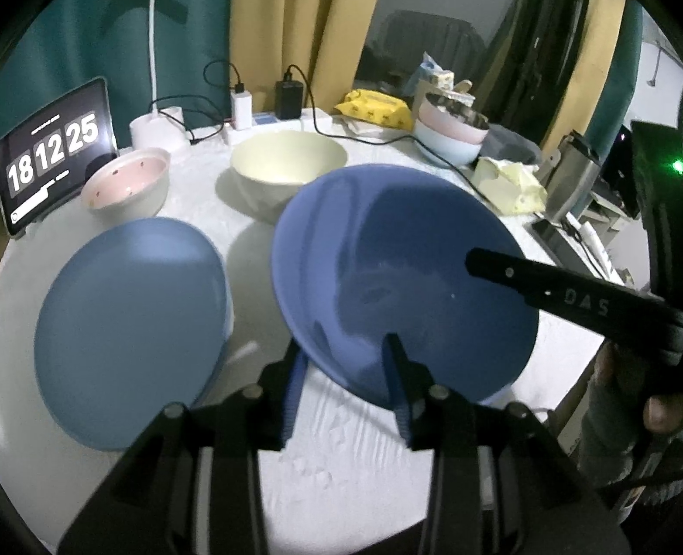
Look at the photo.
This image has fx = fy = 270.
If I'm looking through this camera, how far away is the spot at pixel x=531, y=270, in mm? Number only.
105

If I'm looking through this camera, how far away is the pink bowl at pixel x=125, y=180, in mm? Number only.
243

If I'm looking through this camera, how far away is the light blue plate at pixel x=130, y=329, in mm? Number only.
164

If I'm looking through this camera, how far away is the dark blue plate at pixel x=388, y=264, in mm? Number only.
213

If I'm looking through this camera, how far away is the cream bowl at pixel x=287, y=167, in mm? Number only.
299

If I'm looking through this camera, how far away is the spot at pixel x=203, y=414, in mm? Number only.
71

